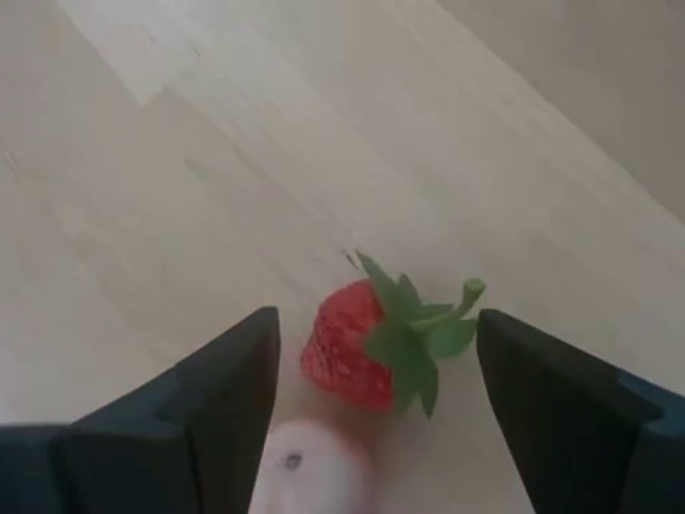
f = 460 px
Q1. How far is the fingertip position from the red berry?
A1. around 1.6 cm

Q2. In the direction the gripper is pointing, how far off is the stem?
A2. around 0.8 cm

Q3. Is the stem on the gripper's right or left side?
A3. right

